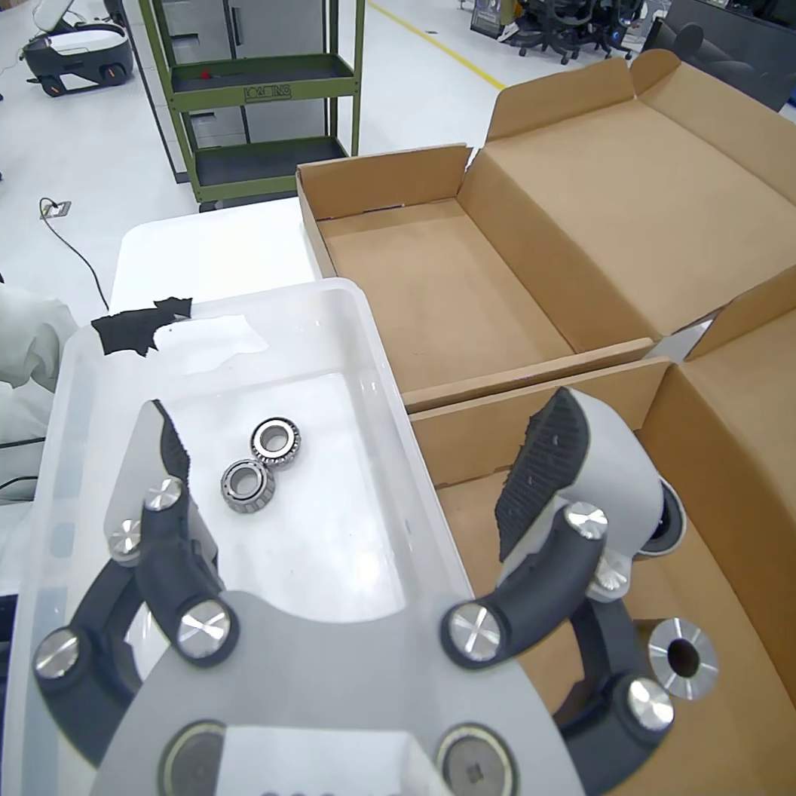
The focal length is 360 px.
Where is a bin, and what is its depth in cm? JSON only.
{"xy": [381, 361], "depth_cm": 21.3}
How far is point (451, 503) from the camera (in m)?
0.256
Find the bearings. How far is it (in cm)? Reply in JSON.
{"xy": [248, 485], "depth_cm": 26.3}
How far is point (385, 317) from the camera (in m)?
0.350
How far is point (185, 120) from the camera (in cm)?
124.4
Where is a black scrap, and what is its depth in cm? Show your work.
Location: (137, 327)
Edges: (101, 343), (190, 317)
Size in the image = √((190 − 101)² + (343 − 317)²) = 93 px
Physical size ≈ 6.3 cm
Depth = focal length × physical size ÷ size in the image = 360 × 6.3 ÷ 93 = 24.4 cm
